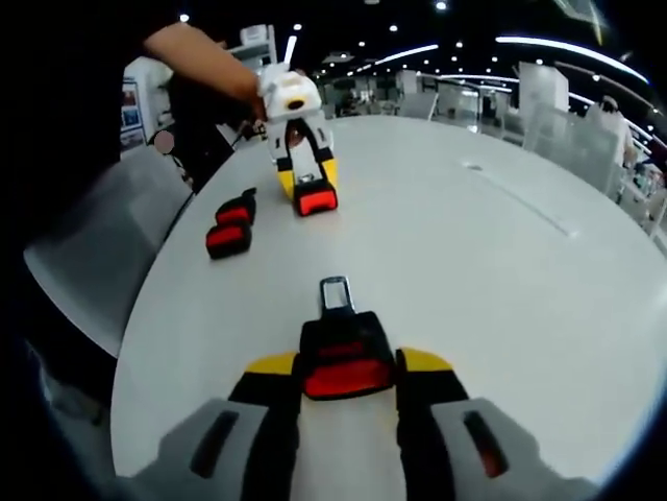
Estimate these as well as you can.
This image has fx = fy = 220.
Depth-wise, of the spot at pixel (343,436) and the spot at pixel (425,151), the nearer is the spot at pixel (343,436).
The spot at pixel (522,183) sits 13 in from the camera.
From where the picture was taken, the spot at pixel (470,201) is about 11 in away.
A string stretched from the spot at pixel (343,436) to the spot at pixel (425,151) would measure 23 in.
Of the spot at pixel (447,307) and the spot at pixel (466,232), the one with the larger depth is the spot at pixel (466,232).
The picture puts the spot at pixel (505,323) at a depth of 5 in.
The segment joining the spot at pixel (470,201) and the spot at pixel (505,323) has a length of 8 in.
